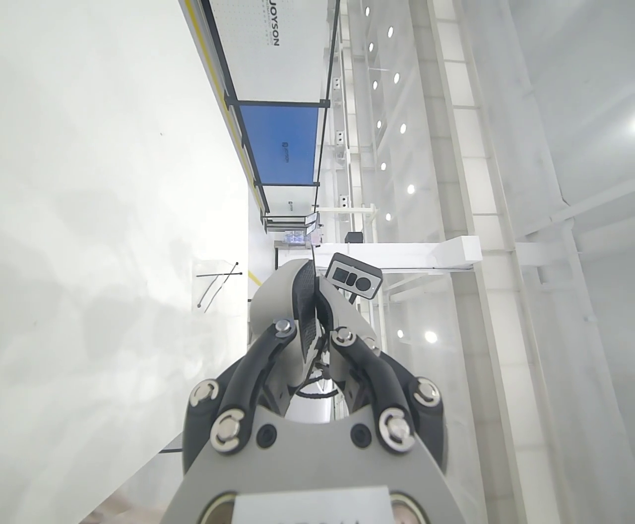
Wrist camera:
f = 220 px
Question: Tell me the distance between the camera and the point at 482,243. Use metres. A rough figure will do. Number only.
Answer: 3.1

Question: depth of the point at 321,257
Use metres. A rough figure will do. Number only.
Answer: 3.2

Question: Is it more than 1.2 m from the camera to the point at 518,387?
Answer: Yep

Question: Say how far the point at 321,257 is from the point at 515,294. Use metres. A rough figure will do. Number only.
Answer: 2.6

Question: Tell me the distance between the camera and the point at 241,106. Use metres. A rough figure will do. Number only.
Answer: 1.8

